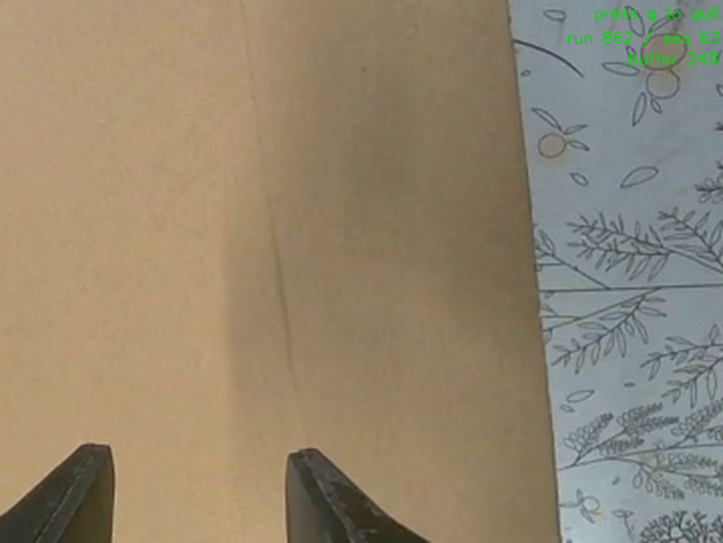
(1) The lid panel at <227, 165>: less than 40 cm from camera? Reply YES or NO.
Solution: YES
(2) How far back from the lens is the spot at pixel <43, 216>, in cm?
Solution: 26.1 cm
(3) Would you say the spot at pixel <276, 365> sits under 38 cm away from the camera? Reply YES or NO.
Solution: YES
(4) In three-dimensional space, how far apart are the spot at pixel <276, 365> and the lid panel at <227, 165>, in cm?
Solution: 5.3 cm
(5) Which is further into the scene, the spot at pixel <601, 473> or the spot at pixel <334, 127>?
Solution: the spot at pixel <601, 473>
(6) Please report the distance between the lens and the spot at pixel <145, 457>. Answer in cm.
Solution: 25.5 cm
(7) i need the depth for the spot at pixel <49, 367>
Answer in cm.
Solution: 27.1 cm
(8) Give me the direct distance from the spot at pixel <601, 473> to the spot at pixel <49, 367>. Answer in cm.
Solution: 19.6 cm
